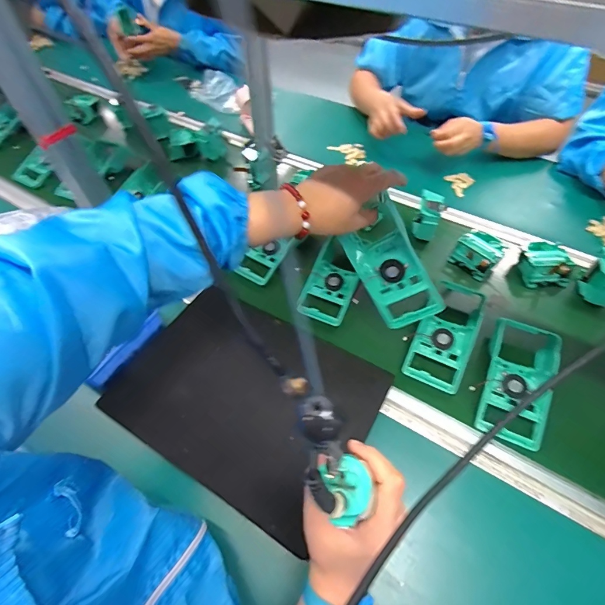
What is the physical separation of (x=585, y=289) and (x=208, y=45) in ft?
4.037

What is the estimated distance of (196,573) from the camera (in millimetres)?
316

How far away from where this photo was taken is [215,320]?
559mm

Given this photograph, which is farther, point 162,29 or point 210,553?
point 162,29

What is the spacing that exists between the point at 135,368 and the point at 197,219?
0.992ft

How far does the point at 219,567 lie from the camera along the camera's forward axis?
13.12 inches

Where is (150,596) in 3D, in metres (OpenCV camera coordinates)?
(-0.121, 0.233, 0.277)

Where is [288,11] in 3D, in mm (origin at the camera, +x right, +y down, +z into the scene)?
(-13, -265, 318)

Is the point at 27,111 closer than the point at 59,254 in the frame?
No

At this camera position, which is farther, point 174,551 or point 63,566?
point 174,551

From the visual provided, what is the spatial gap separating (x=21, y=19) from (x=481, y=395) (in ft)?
2.439

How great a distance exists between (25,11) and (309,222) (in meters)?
0.409

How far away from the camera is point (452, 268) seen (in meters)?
0.660

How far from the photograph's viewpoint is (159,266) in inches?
12.95

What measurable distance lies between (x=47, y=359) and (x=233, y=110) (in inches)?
37.88

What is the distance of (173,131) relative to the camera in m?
0.905

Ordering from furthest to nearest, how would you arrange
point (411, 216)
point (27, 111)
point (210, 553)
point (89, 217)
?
point (411, 216) > point (27, 111) > point (210, 553) > point (89, 217)

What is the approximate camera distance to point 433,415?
0.513 metres

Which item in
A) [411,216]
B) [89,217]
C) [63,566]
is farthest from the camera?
[411,216]

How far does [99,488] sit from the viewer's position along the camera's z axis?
12.68 inches

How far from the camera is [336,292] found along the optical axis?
2.010 ft

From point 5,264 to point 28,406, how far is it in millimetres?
104

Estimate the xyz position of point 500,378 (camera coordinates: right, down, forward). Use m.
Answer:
(0.288, 0.111, 0.507)
